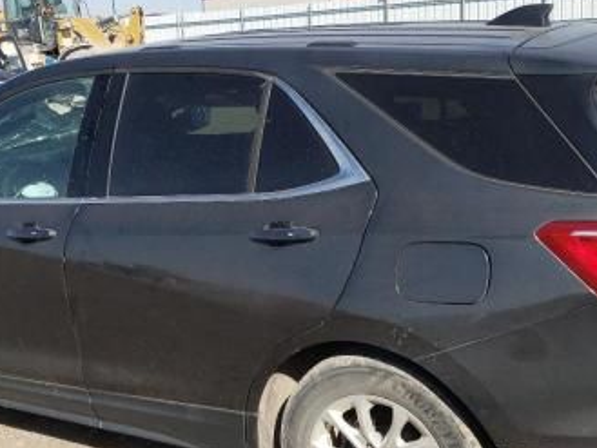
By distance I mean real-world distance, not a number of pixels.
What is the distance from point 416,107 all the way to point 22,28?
25.2 m

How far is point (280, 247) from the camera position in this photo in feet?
10.1

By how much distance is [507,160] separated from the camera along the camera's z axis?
2782 millimetres

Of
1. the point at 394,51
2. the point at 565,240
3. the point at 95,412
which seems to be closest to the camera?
the point at 565,240

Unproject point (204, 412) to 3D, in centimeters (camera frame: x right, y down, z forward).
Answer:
(-34, 69, 338)

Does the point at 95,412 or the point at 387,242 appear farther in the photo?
the point at 95,412

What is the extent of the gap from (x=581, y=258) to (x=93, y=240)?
180cm

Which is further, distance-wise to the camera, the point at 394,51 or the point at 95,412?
the point at 95,412

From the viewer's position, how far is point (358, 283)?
2895mm

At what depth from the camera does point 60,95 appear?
3849 mm

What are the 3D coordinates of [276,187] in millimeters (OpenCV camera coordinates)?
(-73, -121, 3168)

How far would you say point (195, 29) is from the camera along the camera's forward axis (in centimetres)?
3461

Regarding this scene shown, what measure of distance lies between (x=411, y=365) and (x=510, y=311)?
39 centimetres

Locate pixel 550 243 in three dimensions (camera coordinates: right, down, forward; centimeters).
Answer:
(71, 6, 265)

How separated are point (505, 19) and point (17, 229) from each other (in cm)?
210

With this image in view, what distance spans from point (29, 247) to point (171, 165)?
0.70m

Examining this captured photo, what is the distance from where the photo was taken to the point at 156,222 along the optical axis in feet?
11.1

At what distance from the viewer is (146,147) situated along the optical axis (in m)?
3.53

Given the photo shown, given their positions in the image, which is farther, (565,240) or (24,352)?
(24,352)

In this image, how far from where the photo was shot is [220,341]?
324 cm

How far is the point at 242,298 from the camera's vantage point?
3137mm

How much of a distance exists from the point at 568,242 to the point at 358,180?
2.31 feet

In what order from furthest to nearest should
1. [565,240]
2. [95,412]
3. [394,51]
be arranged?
[95,412] > [394,51] > [565,240]
